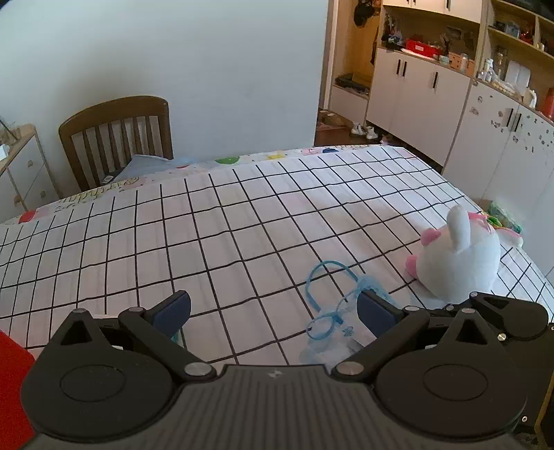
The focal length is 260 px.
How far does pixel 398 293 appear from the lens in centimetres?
24.1

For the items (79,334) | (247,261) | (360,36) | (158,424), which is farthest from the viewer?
(360,36)

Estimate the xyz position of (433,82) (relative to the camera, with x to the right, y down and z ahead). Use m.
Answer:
(1.238, -1.153, 1.494)

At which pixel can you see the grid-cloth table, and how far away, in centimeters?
(242, 222), 30.8 centimeters

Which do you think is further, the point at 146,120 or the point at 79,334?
the point at 146,120

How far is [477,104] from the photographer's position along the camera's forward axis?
123.5 centimetres

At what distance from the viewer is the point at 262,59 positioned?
2.956ft

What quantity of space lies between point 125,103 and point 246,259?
0.781m

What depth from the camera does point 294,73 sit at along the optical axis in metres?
0.998

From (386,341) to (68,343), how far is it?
0.105m

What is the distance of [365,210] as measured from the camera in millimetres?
338

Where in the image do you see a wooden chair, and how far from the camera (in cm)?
(118,138), 80.5 cm

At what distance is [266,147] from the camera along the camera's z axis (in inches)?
47.19

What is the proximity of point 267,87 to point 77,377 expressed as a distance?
45.54 inches

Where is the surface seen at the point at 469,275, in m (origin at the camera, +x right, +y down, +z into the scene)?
(0.181, 0.042, 0.188)

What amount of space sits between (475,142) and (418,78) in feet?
2.298

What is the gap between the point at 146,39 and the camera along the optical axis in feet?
2.140

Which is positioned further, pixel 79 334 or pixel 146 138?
pixel 146 138

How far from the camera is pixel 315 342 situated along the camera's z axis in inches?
7.91
